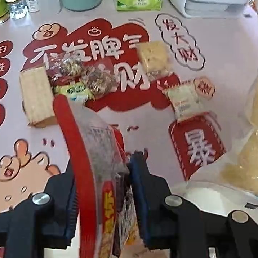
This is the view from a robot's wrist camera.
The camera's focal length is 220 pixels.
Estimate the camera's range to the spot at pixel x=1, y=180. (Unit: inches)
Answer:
12.5in
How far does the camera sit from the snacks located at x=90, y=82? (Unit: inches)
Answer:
15.2in
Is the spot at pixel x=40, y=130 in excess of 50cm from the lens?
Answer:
No
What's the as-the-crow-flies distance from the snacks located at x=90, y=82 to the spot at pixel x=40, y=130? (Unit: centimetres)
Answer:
12.6cm
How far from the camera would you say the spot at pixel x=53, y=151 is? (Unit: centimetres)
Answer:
35.3cm
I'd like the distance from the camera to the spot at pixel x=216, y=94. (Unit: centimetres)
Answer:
43.6cm
